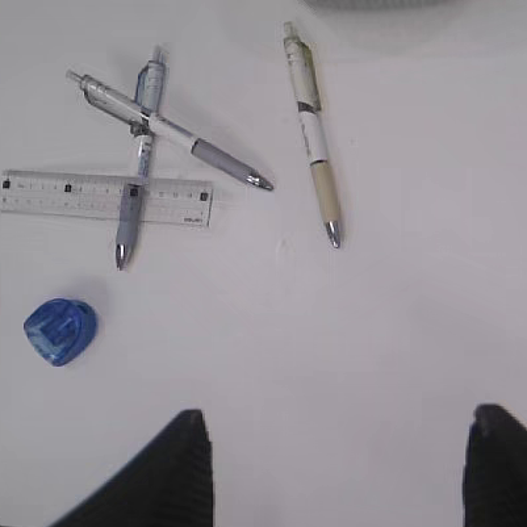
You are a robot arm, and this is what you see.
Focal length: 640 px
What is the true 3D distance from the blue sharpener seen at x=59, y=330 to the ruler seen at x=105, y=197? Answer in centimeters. About 9.2cm.
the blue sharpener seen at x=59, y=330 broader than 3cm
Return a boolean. True
